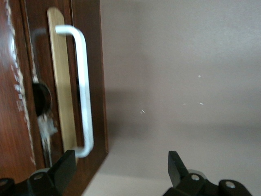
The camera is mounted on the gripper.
(1) quick check: the white loop handle at 83,90 or the point at 133,82 closer to cam?
Solution: white loop handle at 83,90
(2) quick check: the point at 16,12 or the point at 139,69 closer to cam?
Solution: point at 16,12
(3) quick check: the point at 97,183 or the point at 226,147 closer to cam?
Solution: point at 226,147
(4) Estimate the camera's range to the point at 198,103. Give it in cm. Just the number.
Solution: 32.0
(5) Looking at this photo, what's the depth of the point at 149,107, in cm? Just the number.
Solution: 34.3
(6) How far apart are the point at 149,107 and the white loop handle at 83,90 in real space, point to point, in cm? Just the number.
Solution: 18.4
